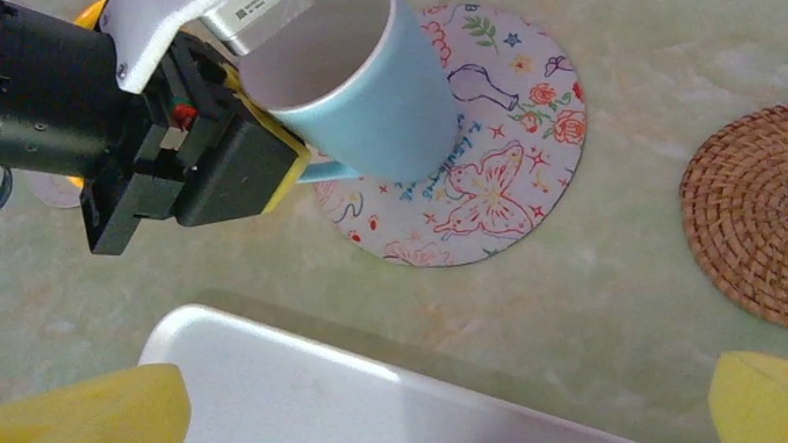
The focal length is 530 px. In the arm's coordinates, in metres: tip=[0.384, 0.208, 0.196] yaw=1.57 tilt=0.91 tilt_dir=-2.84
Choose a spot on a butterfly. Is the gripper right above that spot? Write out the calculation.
Butterfly: pixel (503, 162)
Spot straight below the gripper: (587, 397)
Offset right in the picture ≈ -0.030 m
Offset up in the picture ≈ 0.125 m
Picture right, in the arm's axes = (cos(yaw), sin(yaw)) = (cos(1.57), sin(1.57)) = (0.001, 1.000)
Picture up, in the arm's axes = (-sin(yaw), cos(yaw)) = (-1.000, 0.001)
Move = offset right × picture right + offset up × picture up = -0.030 × (0.001, 1.000) + 0.125 × (-1.000, 0.001) = (-0.125, -0.030) m
Target = tip + move = (0.384, 0.208) + (-0.125, -0.030) = (0.259, 0.178) m
Length of the move = √((-0.125)² + (-0.030)²) = 0.129 m
Lined up (within 0.02 m)? 0.129 ≥ 0.02, so no
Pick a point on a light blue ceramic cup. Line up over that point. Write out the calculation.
Light blue ceramic cup: pixel (360, 80)
Spot straight below the gripper: (587, 397)
Offset right in the picture ≈ -0.060 m
Offset up in the picture ≈ 0.120 m
Picture right, in the arm's axes = (cos(yaw), sin(yaw)) = (cos(1.57), sin(1.57)) = (0.001, 1.000)
Picture up, in the arm's axes = (-sin(yaw), cos(yaw)) = (-1.000, 0.001)
Move = offset right × picture right + offset up × picture up = -0.060 × (0.001, 1.000) + 0.120 × (-1.000, 0.001) = (-0.120, -0.060) m
Target = tip + move = (0.384, 0.208) + (-0.120, -0.060) = (0.264, 0.148) m
Length of the move = √((-0.120)² + (-0.060)²) = 0.134 m
Lined up already (within 0.02 m)? 0.134 ≥ 0.02, so no
